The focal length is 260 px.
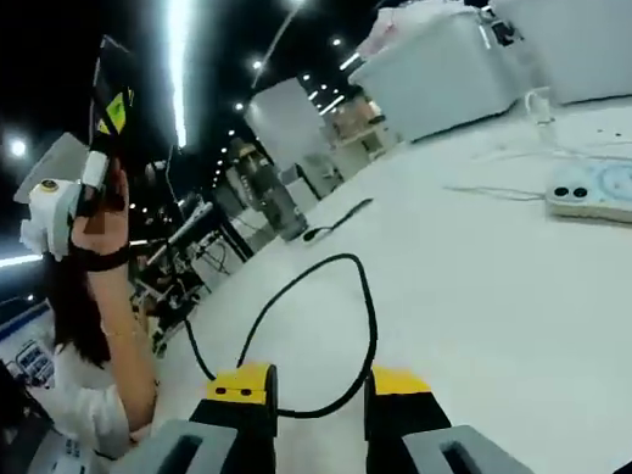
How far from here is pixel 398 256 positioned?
243 mm

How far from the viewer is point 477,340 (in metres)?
0.113

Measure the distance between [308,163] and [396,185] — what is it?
4.396 metres

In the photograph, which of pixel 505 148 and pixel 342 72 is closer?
pixel 505 148

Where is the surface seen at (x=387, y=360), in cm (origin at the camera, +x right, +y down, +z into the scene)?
(4.5, 7.7, 14.4)

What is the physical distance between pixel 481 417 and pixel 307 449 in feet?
0.325

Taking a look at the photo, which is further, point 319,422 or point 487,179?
point 487,179

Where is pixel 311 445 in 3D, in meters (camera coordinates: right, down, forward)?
(-0.004, 0.123, 0.115)

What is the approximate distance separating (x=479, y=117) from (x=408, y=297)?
0.558m

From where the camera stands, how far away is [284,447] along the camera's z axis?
0.122 m

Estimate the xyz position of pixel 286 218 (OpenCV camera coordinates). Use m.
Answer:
(-0.061, -0.039, 0.539)

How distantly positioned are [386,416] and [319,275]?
0.252 meters

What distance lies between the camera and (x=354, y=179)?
732mm

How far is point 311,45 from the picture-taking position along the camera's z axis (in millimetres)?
3888

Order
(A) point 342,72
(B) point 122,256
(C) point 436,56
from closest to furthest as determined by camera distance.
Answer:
(B) point 122,256 → (C) point 436,56 → (A) point 342,72

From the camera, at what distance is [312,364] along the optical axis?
0.596 feet

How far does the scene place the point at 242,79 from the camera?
3.925 metres

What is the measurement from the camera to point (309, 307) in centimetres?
26.3

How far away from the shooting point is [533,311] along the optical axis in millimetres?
99

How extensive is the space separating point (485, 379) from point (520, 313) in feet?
0.143

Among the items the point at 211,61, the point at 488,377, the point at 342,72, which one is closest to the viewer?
the point at 488,377

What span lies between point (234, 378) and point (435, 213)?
25.8 cm

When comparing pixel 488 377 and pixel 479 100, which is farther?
pixel 479 100
